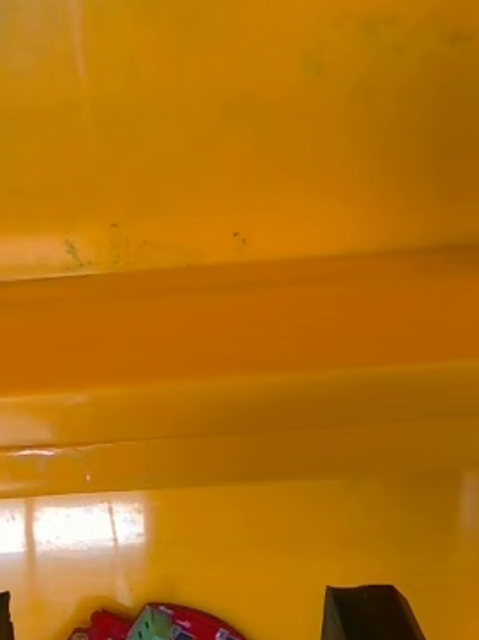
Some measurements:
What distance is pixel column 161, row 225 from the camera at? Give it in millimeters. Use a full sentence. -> From the lens, pixel column 161, row 225 is about 213 millimeters away.
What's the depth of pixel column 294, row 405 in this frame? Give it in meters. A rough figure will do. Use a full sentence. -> From where the picture was taken, pixel column 294, row 405 is about 0.17 meters away.
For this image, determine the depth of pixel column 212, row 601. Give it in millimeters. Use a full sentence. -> Pixel column 212, row 601 has a depth from the camera of 277 millimeters.
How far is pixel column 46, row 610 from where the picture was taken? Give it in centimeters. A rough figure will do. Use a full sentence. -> From the lens, pixel column 46, row 610 is about 27 centimeters away.
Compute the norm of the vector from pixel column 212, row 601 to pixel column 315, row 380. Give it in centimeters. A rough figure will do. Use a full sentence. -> From pixel column 212, row 601 to pixel column 315, row 380 it is 15 centimeters.
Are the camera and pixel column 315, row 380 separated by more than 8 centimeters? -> Yes
